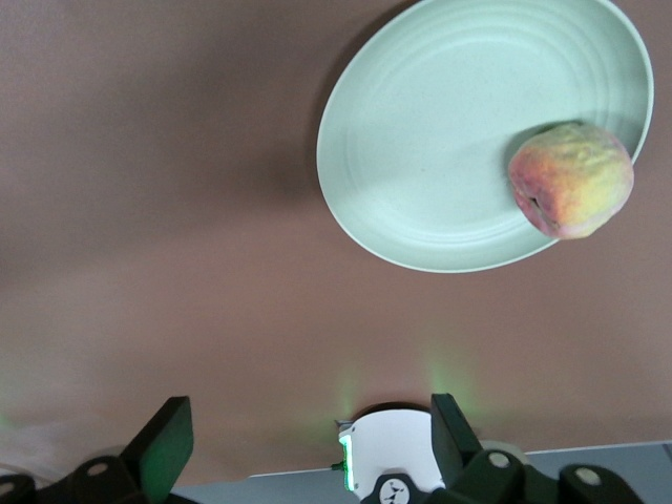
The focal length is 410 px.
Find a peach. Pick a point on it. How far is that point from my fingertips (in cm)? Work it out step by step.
Where the fingertips would meet: at (311, 401), depth ≈ 16.4 cm
Peach: at (570, 180), depth ≈ 25.7 cm
Forward = object depth - fingertip depth = 25.7 - 16.4 = 9.3 cm
Right of the fingertips ≈ 15.9 cm
Down from the fingertips ≈ -10.7 cm
Total distance = √(forward² + right² + down²) = √(9.3² + 15.9² + (-10.7)²) = 21.3 cm
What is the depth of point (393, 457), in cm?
55.4
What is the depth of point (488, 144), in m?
0.301
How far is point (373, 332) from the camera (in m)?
0.472
